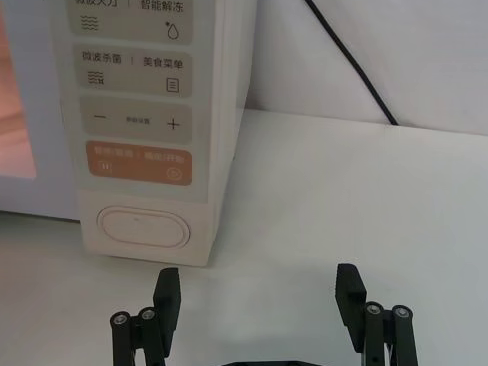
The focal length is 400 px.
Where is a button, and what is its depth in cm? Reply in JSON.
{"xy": [145, 229], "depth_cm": 24.0}
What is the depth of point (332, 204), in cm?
34.8
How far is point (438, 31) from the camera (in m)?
0.43
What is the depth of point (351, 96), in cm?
48.9
